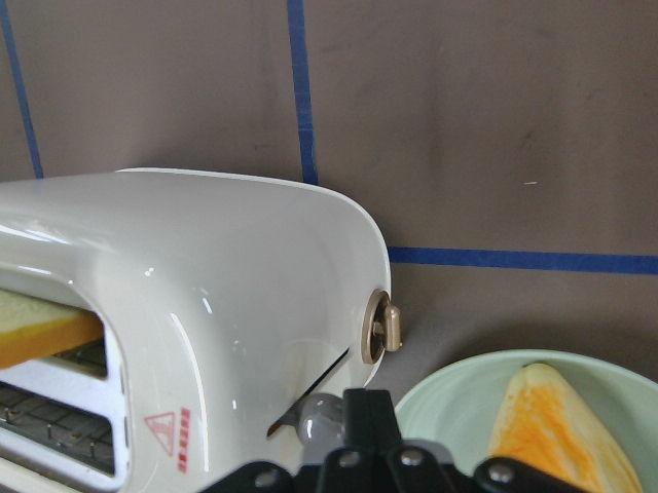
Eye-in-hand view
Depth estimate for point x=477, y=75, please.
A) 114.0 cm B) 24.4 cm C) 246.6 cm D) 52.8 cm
B
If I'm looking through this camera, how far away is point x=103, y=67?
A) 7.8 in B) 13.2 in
B
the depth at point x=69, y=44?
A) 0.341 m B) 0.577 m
A
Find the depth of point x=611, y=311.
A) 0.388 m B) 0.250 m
B
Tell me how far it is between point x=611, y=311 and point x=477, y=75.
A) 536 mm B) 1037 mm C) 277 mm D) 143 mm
D
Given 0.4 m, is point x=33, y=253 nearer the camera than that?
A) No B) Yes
B
